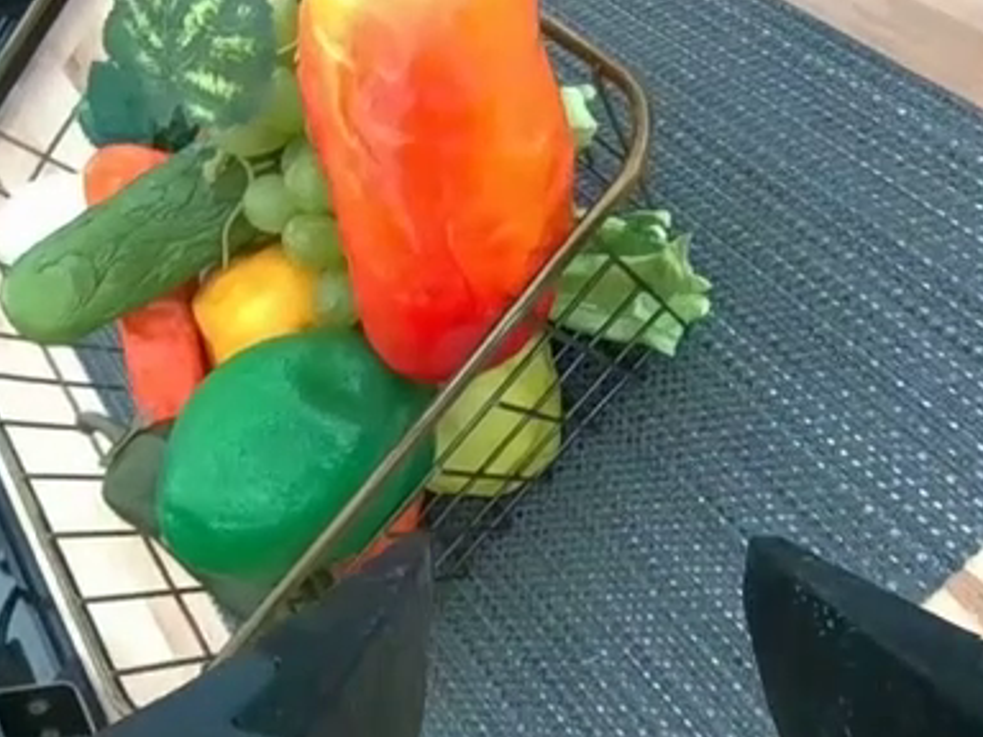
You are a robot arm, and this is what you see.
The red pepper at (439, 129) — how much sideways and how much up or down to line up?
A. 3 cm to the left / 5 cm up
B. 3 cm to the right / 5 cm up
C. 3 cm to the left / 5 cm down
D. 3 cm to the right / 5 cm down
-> A
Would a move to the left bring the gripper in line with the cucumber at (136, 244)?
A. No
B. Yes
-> B
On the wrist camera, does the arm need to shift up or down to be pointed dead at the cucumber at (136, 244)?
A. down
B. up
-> B
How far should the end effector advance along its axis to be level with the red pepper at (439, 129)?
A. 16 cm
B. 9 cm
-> B
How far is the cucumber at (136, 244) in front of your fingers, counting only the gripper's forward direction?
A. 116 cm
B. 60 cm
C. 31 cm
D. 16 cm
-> D
